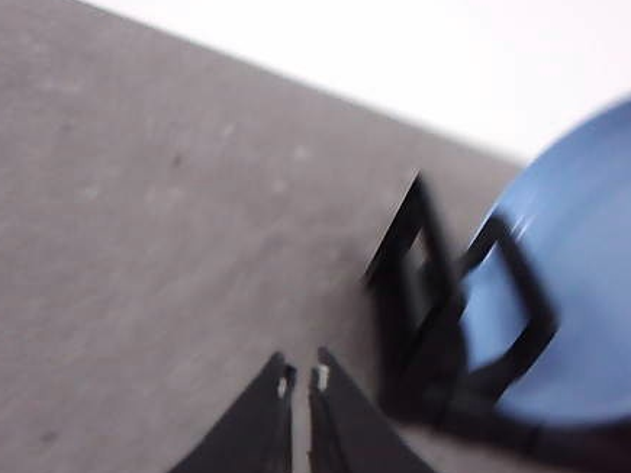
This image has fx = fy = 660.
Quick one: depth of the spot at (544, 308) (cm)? 31.8
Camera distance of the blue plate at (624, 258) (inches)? 14.2
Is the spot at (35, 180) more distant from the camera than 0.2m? Yes.
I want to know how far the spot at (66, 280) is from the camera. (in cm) 32.4
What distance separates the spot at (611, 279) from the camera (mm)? 360
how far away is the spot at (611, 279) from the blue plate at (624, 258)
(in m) 0.013
